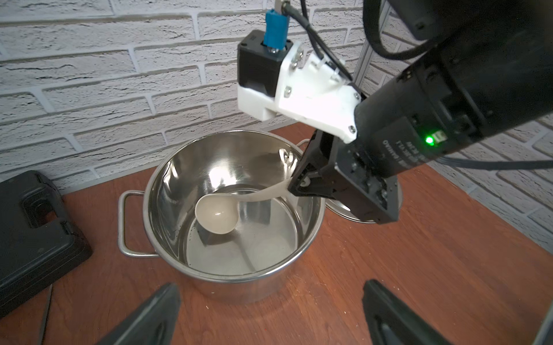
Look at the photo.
gripper tip distance to the pot at (237,265) (metres) ... 0.307
required lateral move for the spoon ... left
the black case at (45,247) distance from fingertips (metres) ... 0.437
